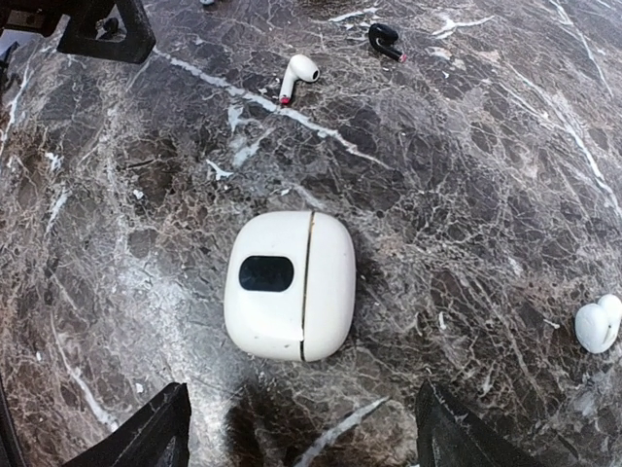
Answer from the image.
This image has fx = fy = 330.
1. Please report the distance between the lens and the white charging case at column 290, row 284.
~10.5 centimetres
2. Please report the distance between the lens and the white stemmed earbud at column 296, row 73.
~16.7 centimetres
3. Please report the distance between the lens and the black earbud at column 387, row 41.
~17.5 centimetres
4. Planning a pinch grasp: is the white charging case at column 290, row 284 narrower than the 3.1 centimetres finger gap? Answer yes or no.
no
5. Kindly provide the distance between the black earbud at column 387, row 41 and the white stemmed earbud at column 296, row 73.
~6.3 centimetres
